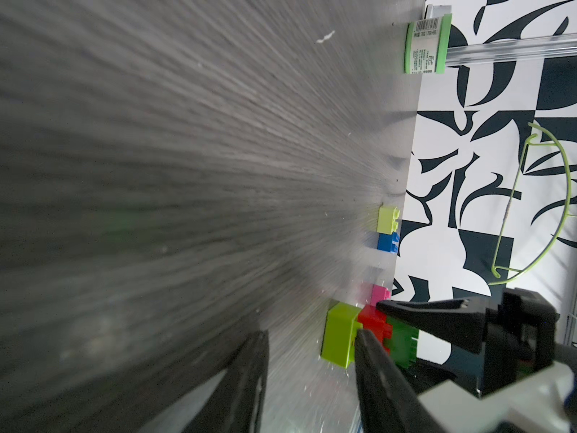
Operator: From the camera, how far is the spot at (387,393)?
Robot: As far as I can tell, the spot at (387,393) is 6.2 cm from the camera.
Operator: Please tell me the depth of the spot at (236,155) as seen from the camera.
Robot: From where the picture was taken, the spot at (236,155) is about 7.3 cm away.
Operator: Is the camera more than 10 cm away from the spot at (176,301)? Reply YES or NO.
Robot: NO
Operator: From this vantage point, how far off is the spot at (286,104)?
Robot: The camera sees the spot at (286,104) at a depth of 9.1 cm.
Operator: How far does the spot at (189,315) lie from the point of view of this shot?
Robot: The z-distance from the camera to the spot at (189,315) is 6.8 cm.
